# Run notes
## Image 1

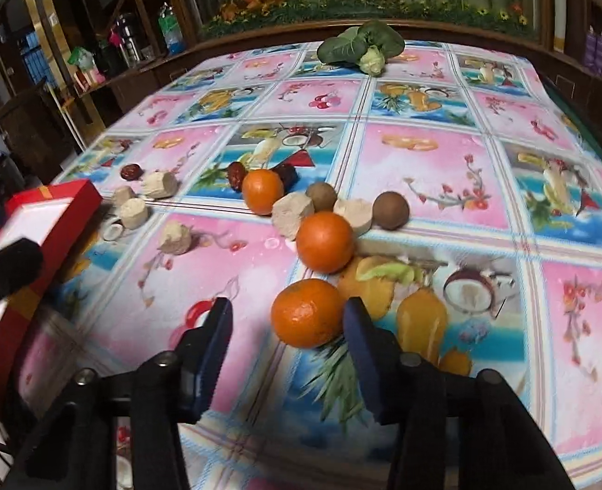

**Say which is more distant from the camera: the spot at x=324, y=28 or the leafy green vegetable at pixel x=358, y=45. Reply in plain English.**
Between the leafy green vegetable at pixel x=358, y=45 and the spot at x=324, y=28, the one that lies farther from the camera is the spot at x=324, y=28.

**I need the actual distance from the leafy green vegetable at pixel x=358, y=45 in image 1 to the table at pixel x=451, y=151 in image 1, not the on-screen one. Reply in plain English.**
From the leafy green vegetable at pixel x=358, y=45 in image 1 to the table at pixel x=451, y=151 in image 1 it is 25.3 cm.

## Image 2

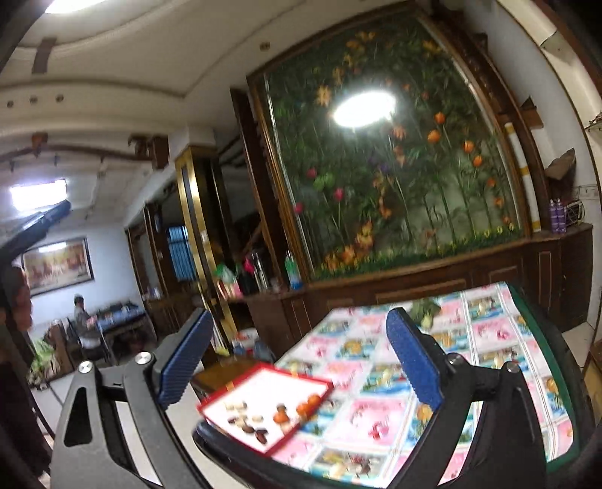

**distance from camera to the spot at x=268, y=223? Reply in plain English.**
The spot at x=268, y=223 appears at a camera distance of 203.4 cm.

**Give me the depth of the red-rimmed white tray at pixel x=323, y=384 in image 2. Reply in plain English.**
From where the picture was taken, the red-rimmed white tray at pixel x=323, y=384 in image 2 is about 51.8 cm away.

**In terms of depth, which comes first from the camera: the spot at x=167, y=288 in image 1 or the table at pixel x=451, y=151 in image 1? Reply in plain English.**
Looking at the spot at x=167, y=288 in image 1 and the table at pixel x=451, y=151 in image 1, what sits nearer the lens is the spot at x=167, y=288 in image 1.

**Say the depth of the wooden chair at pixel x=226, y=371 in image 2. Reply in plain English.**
The distance between the lens and the wooden chair at pixel x=226, y=371 in image 2 is 121.7 cm.

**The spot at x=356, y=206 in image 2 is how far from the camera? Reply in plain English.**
Measured from the camera, the spot at x=356, y=206 in image 2 is 164.9 cm away.

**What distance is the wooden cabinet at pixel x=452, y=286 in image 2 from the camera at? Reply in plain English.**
From the lens, the wooden cabinet at pixel x=452, y=286 in image 2 is about 127.5 cm away.

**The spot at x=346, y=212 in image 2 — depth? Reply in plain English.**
The estimated depth of the spot at x=346, y=212 in image 2 from the camera is 169.8 cm.

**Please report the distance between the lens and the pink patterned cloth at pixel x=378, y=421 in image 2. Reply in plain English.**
From the lens, the pink patterned cloth at pixel x=378, y=421 in image 2 is about 34.1 cm away.

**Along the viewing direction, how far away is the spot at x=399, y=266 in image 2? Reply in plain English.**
Relative to the camera, the spot at x=399, y=266 in image 2 sits at a depth of 155.5 cm.

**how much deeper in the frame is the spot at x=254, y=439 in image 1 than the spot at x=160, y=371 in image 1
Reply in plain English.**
Seen from the camera, the spot at x=254, y=439 in image 1 lies further off than the spot at x=160, y=371 in image 1 by about 4.3 cm.

